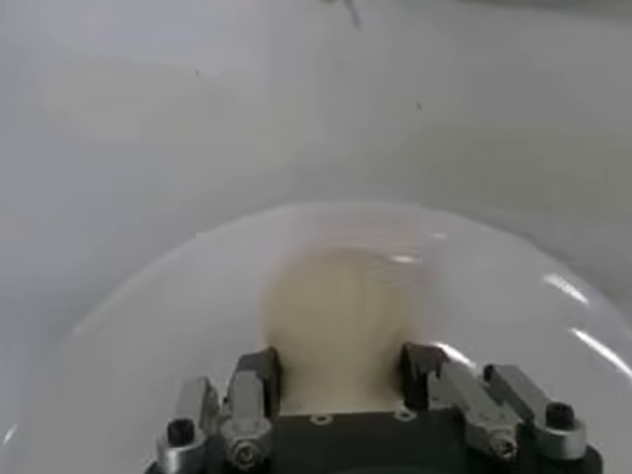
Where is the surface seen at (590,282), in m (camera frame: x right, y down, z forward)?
(0.144, 0.024, 0.301)

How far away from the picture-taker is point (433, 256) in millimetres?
284

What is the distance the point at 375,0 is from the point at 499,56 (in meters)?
0.075

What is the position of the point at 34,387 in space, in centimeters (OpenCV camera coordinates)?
(-13.3, 7.1, 27.2)

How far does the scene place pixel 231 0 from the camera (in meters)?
0.310

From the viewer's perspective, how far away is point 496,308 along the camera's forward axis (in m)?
0.284

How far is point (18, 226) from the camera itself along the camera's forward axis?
285mm

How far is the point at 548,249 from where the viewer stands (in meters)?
0.303

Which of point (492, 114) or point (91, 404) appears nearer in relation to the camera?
point (91, 404)

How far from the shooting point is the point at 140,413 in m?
0.272

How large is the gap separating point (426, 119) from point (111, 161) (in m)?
0.166

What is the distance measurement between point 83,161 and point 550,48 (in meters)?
0.259

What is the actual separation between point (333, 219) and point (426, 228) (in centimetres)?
4.6

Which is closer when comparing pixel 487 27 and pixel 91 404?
pixel 91 404

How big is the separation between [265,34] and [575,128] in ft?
0.577

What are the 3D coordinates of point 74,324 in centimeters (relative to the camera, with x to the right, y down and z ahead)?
(-11.8, 4.3, 28.1)

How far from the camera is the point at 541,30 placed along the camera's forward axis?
0.317 meters

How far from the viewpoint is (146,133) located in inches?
11.68

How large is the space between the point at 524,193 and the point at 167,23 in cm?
21.1

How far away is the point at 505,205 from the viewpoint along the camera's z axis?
0.304m
